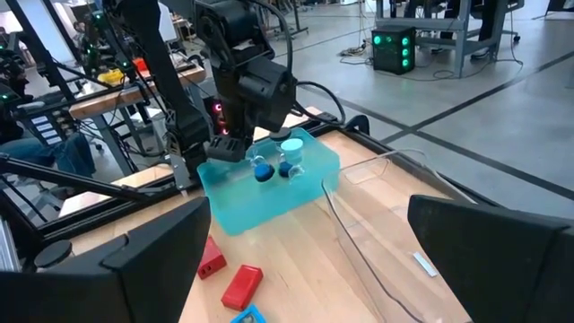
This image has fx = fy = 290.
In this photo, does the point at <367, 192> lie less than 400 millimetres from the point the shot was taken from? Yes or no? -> no
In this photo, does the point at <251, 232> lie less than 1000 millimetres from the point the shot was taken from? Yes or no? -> yes
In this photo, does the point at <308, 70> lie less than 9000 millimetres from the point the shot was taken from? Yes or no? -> yes
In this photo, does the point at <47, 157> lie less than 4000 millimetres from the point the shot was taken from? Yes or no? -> yes
